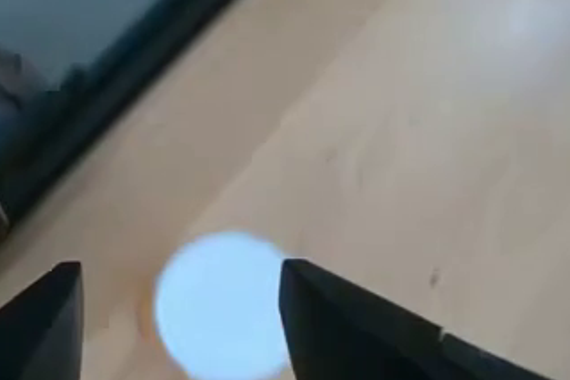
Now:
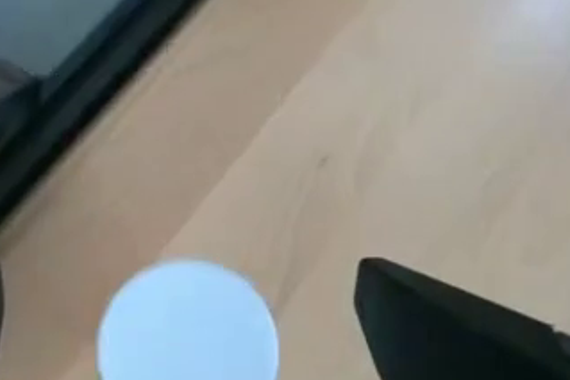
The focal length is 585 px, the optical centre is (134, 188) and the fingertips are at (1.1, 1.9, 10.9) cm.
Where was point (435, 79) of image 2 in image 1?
[427, 93]
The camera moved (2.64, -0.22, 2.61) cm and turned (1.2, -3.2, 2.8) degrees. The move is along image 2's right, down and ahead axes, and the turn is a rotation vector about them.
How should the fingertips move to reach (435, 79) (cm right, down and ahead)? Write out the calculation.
In image 1: (427, 93)
Lens distortion: small
Corrected for the turn = (427, 93) rotated by (-1.2, 3.2, -2.8) degrees = (463, 88)
Parallax in x = 463 - 435 = 28 px
Pixels from centre = 463 - 134 = 329 px
Depth = (focal length * move right - pixels from centre * move ahead) / parallax = (585 * 2.64 - 329 * 2.61) / 28 = (1544.4 - 858.69) / 28 = 685.71 / 28 = 24.5 cm
Right of the camera = (x - centre x) * depth / focal length = (435 - 134) * 24.5 / 585 = 12.6 cm
Down from the camera = (y - centre y) * depth / focal length = (79 - 188) * 24.5 / 585 = -4.6 cm
From the fingertips = (right, down, depth) - fingertips = (12.6, -4.6, 24.5) - (1.1, 1.9, 10.9) = (11.5, -6.5, 13.6) cm
Between the fingers? no
